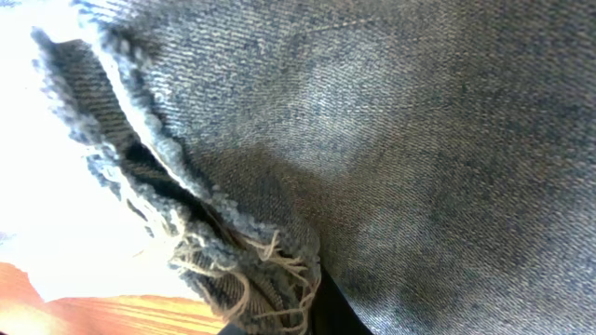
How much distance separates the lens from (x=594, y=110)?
69mm
